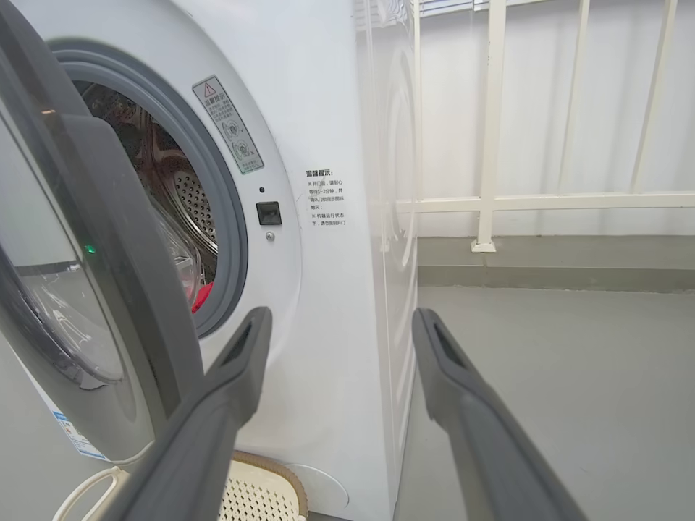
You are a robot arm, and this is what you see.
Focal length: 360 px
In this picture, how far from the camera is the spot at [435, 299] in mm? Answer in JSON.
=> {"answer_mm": 952}
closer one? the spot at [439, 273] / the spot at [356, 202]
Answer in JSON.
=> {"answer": "spot at [356, 202]"}
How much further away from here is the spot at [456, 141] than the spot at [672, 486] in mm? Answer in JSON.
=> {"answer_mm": 537}
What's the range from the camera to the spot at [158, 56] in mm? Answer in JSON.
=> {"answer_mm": 275}
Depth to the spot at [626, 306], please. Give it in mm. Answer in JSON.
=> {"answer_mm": 845}
